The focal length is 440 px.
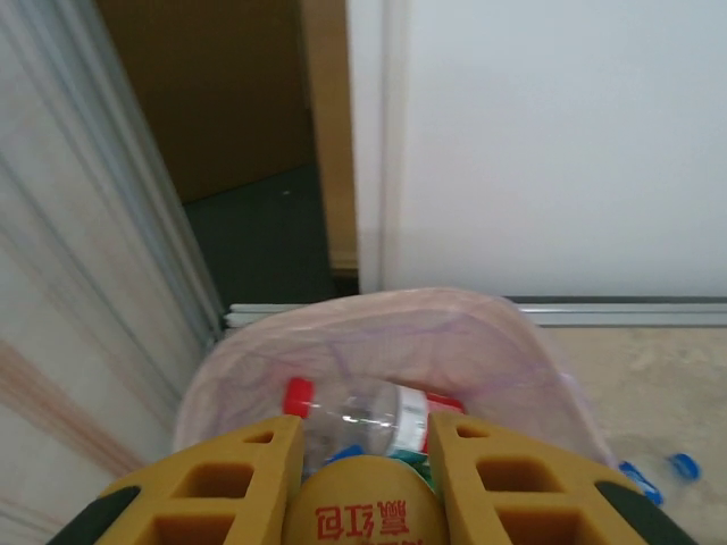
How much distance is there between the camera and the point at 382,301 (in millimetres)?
332

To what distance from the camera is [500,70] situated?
1.585 ft

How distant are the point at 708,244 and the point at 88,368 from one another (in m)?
0.833

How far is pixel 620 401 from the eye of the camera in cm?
58.2

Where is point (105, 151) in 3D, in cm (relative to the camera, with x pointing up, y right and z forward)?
(11.8, -25.4, 43.9)

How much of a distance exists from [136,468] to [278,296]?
46.96 inches

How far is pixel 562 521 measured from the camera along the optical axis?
0.189ft

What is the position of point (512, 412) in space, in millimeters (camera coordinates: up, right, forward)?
(-110, 118, 338)

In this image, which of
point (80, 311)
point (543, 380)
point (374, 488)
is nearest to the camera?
point (374, 488)

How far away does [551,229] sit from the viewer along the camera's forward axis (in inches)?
25.68

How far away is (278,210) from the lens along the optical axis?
2009mm

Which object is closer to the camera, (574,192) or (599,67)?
(599,67)

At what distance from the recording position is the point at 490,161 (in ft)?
1.871

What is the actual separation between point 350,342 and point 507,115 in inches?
13.58

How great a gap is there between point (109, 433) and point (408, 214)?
45.7 centimetres

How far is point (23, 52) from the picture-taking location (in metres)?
0.346

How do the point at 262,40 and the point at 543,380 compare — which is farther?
the point at 262,40
